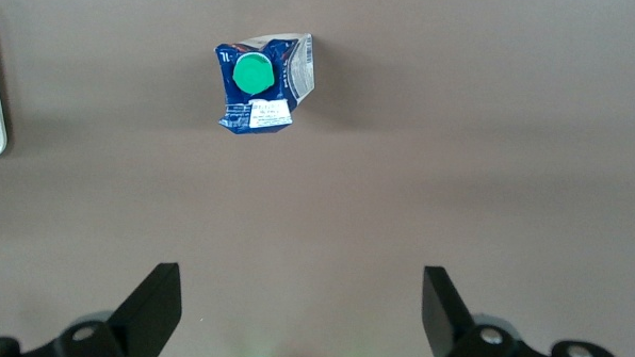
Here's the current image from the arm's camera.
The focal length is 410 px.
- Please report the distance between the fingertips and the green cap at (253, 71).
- approx. 209mm
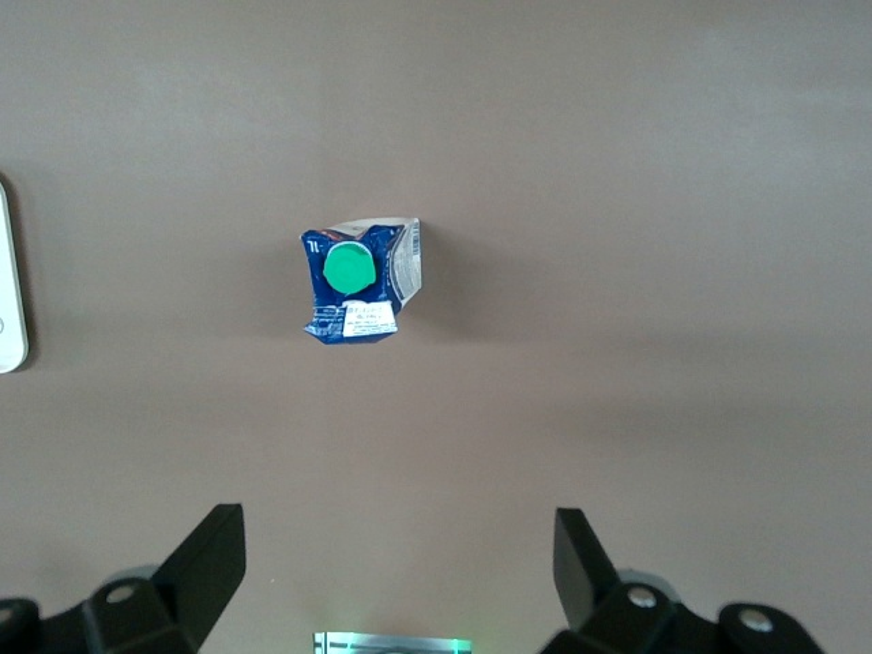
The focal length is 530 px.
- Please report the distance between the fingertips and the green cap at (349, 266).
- approx. 208mm
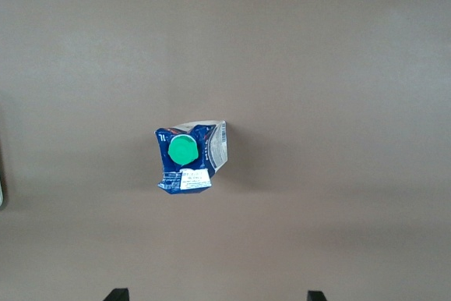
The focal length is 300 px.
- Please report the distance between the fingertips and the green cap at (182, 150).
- approx. 209mm
